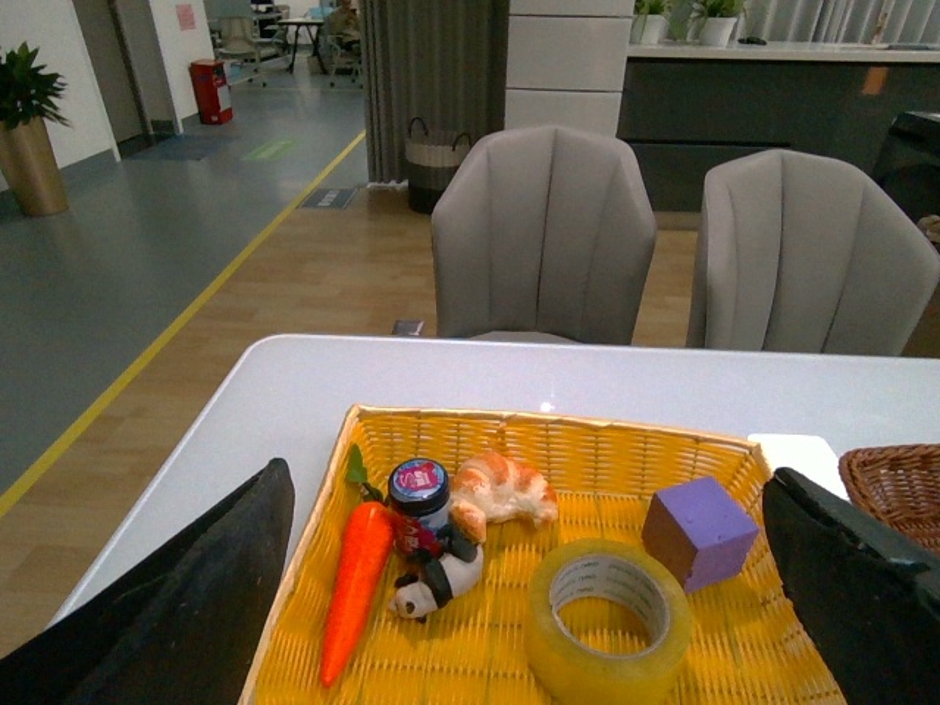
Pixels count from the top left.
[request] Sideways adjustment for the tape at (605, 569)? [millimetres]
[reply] From here, 92 mm right.
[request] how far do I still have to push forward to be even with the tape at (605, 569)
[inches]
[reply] 8.5 in from the fingertips.
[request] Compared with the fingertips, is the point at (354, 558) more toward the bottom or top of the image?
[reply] The point at (354, 558) is closer to the bottom edge than the fingertips.
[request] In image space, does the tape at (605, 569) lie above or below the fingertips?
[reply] The tape at (605, 569) appears below the fingertips in the shot.
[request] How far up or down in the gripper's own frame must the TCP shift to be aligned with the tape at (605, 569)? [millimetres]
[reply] Shift 277 mm down.
